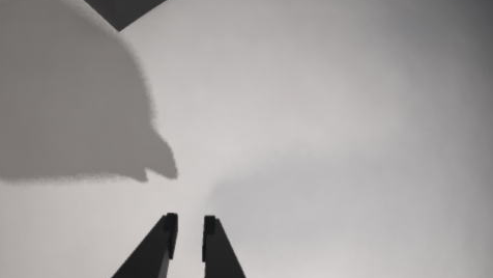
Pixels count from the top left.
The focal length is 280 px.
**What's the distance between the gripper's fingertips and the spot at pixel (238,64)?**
13.6 cm

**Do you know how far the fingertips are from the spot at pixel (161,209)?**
3.7 cm

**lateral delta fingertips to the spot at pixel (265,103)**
Right 5.3 cm

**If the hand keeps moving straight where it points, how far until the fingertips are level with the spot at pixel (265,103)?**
9.3 cm

